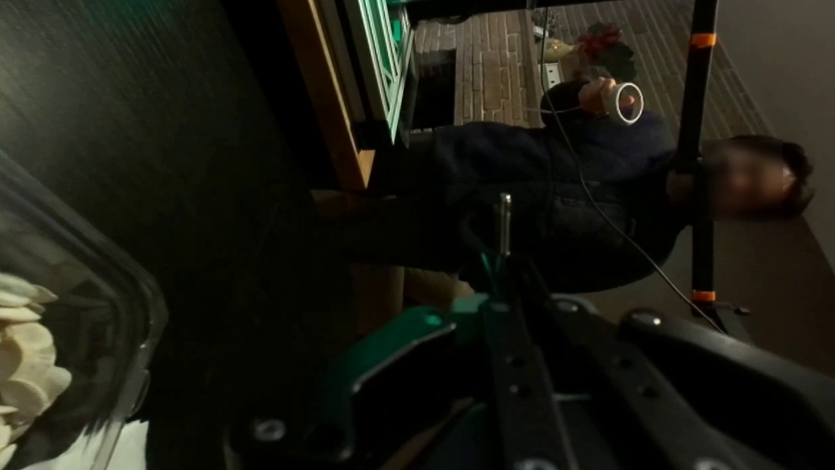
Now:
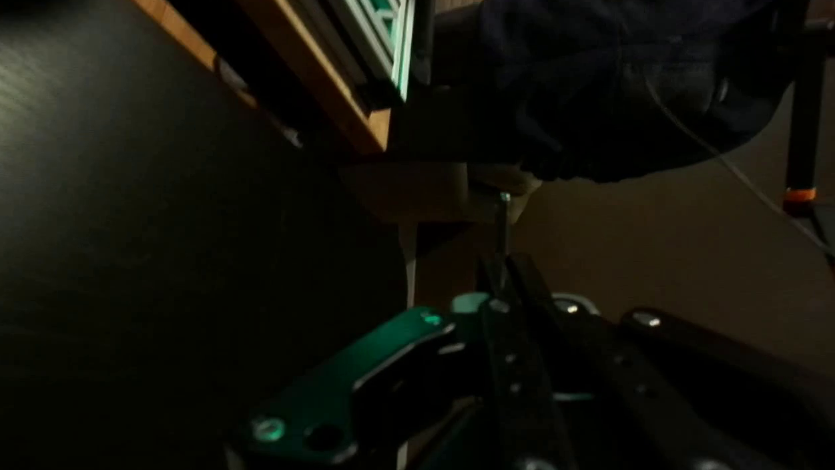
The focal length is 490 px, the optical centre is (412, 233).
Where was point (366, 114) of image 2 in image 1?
[358, 149]
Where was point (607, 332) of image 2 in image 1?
on the gripper
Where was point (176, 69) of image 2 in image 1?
[227, 45]
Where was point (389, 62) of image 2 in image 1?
[386, 108]
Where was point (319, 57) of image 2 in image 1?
[334, 84]
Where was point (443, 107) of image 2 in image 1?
[393, 215]
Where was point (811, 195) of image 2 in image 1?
[712, 297]
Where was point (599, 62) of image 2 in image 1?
[534, 191]
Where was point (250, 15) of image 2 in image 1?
[290, 32]
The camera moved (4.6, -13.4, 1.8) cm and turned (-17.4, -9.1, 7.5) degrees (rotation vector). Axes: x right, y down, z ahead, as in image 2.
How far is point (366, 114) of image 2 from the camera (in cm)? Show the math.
Match in image 1: (358, 149)
Lens distortion: small
Corrected for the turn = (358, 149) rotated by (17.4, 9.1, -7.5) degrees = (413, -13)
Disparity in y = -13 - 114 = -127 px
Pixels from centre = -13 - 233 = -246 px
Depth = (focal length * move down - pixels from centre * move ahead) / disparity = (490 * (-13.4) - (-246) * 1.8) / (-127) = (-6566 - (-442.8)) / (-127) = -6123.2 / (-127) = 48.2 cm
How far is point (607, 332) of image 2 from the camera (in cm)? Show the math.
Match in image 1: it moves with the camera, so can't triangulate
Estimated depth ~ 11.4 cm
